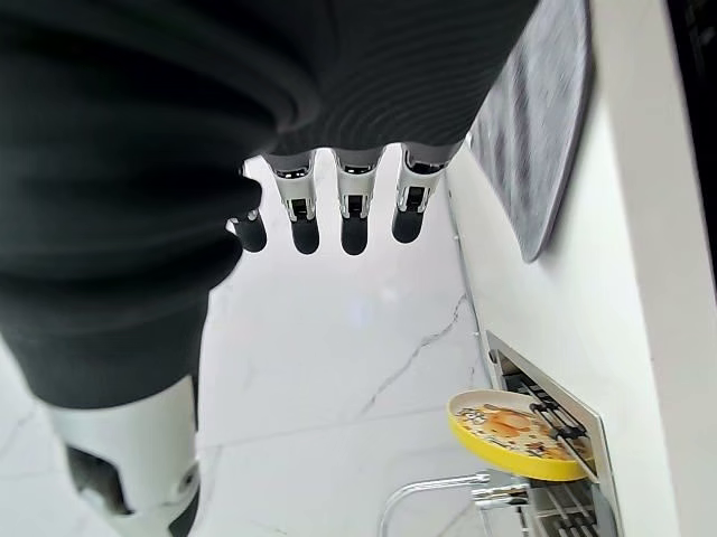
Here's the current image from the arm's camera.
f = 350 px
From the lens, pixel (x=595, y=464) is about 29.8 centimetres away.
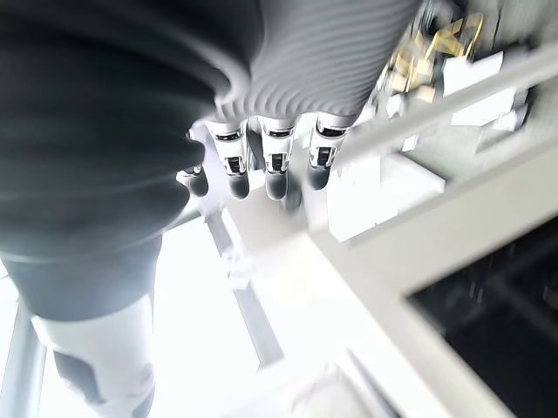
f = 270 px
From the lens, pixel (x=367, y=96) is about 10.6 centimetres away.
